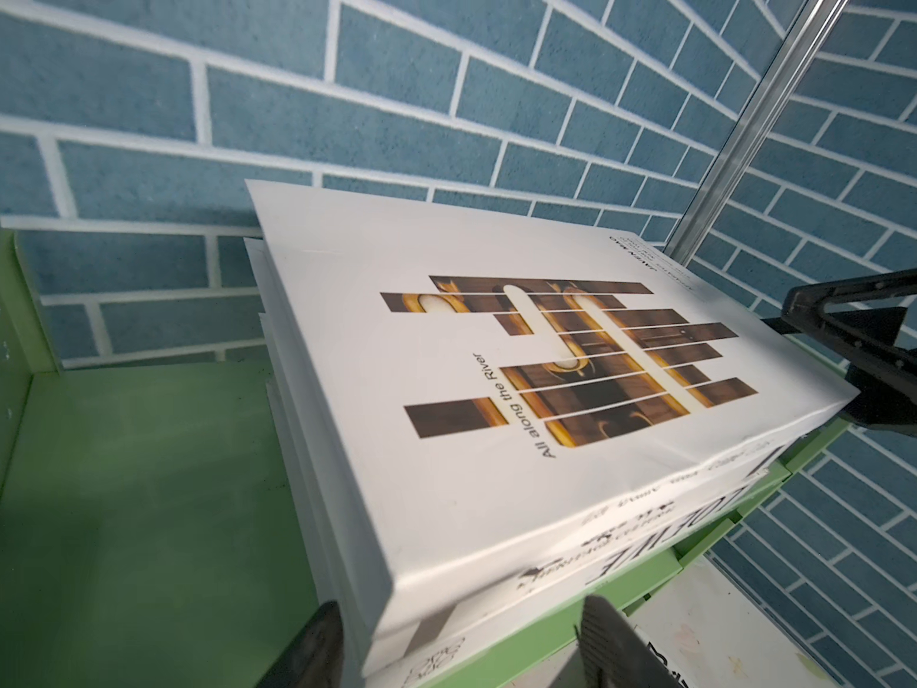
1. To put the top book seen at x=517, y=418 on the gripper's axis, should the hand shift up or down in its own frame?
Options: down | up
up
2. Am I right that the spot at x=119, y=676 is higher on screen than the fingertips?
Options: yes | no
no
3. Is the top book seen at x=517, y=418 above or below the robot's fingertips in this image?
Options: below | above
above
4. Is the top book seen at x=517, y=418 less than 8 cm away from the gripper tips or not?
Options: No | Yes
Yes
